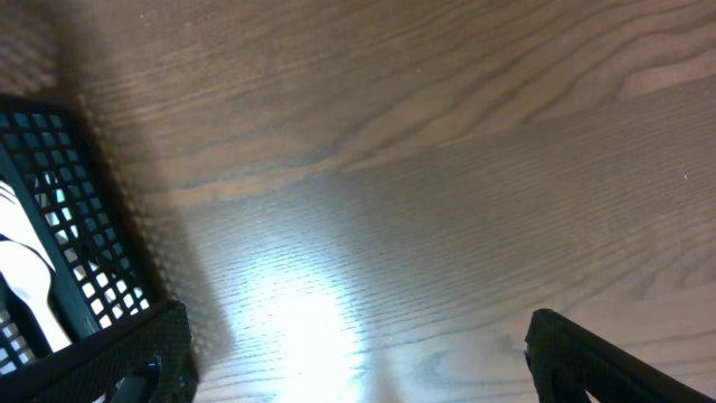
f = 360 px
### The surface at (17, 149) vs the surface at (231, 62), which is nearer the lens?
the surface at (17, 149)

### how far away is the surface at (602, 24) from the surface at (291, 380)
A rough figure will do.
39 cm

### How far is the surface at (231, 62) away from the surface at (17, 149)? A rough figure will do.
14 cm

